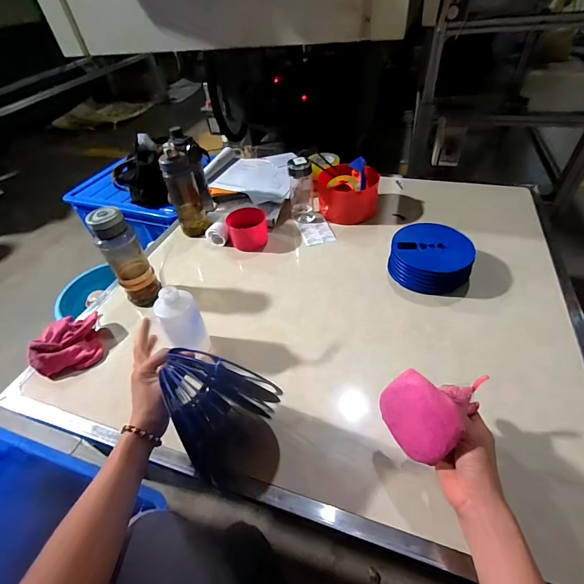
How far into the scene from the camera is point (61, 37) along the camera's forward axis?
1314mm

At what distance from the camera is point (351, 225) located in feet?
3.046

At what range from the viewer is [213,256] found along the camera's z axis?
2.919ft

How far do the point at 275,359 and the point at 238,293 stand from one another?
0.757ft

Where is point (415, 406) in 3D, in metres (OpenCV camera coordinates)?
(0.151, 0.140, 0.402)

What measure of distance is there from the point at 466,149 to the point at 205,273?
2044 millimetres

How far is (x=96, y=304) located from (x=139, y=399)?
17.41 inches

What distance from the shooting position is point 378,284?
2.500ft

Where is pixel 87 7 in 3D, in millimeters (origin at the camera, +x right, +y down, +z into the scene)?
(-781, -1084, 1260)

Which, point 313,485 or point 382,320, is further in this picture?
point 382,320

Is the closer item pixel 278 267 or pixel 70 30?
pixel 278 267

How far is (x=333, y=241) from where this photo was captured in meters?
0.895

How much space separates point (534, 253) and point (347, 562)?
2.916ft

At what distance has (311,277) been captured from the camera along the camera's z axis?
2.667 ft

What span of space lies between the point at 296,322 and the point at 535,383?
1.436 feet

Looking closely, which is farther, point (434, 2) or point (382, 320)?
point (434, 2)

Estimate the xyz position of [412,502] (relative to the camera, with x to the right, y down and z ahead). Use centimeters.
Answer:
(16.8, 29.4, 45.9)

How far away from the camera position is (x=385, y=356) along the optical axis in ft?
2.058

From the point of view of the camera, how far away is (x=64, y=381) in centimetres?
64.9

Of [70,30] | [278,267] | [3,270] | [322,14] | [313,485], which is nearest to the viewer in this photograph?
[313,485]

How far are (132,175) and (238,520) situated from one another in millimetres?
1157

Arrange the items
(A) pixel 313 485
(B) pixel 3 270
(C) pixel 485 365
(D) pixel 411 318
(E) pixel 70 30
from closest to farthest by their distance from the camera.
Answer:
(A) pixel 313 485 < (C) pixel 485 365 < (D) pixel 411 318 < (E) pixel 70 30 < (B) pixel 3 270

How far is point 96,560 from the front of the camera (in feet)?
1.147
